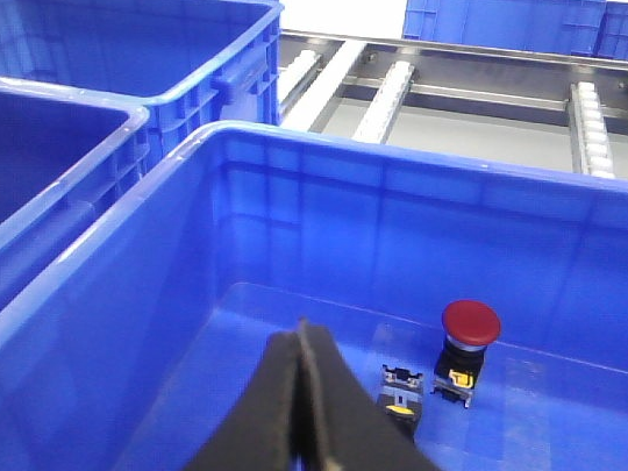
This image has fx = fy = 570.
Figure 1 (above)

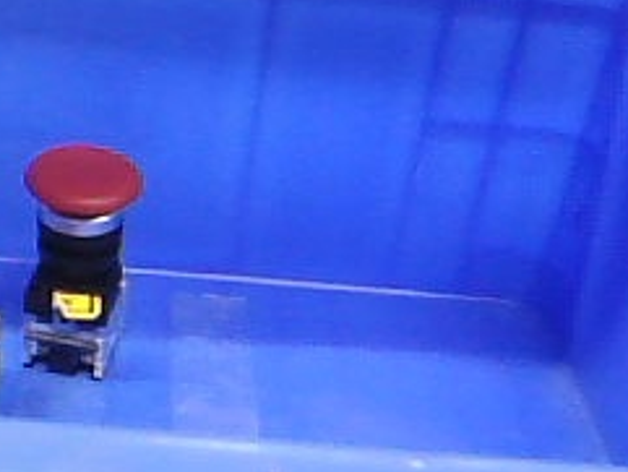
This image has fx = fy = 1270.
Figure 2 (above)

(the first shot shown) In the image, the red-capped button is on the right.
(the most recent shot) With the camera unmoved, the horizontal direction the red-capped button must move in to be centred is right.
